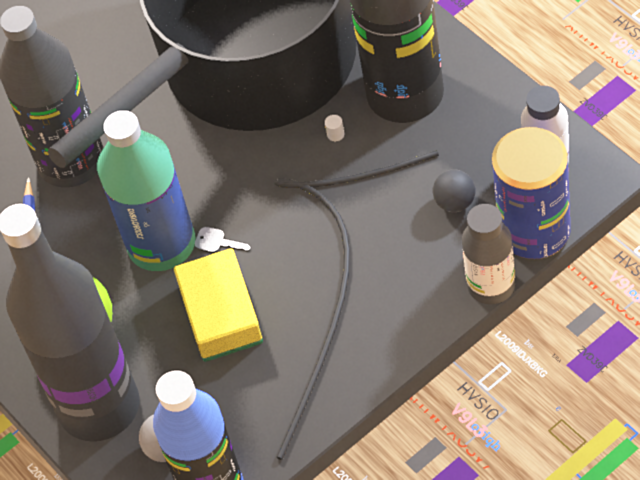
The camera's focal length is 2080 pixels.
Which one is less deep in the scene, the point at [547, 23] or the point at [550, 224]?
the point at [550, 224]
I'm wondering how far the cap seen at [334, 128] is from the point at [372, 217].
0.10 meters
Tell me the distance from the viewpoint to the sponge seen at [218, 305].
1.88 meters
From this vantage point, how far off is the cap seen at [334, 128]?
1.99 meters
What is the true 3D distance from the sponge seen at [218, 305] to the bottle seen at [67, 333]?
0.21 meters
